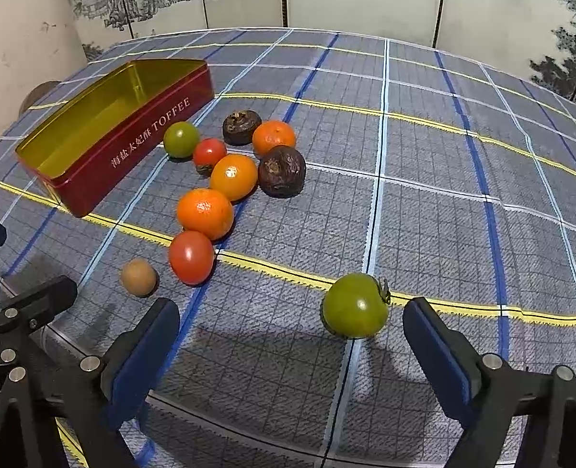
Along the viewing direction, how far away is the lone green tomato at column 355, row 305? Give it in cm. 14.6 centimeters
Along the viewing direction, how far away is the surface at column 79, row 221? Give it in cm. 23.0 centimeters
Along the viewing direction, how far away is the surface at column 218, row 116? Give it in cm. 31.4 centimeters
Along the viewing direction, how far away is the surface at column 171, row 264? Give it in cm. 17.6 centimeters
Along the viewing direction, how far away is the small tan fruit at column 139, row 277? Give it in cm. 17.3 centimeters
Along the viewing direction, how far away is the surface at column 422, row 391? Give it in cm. 14.1 centimeters
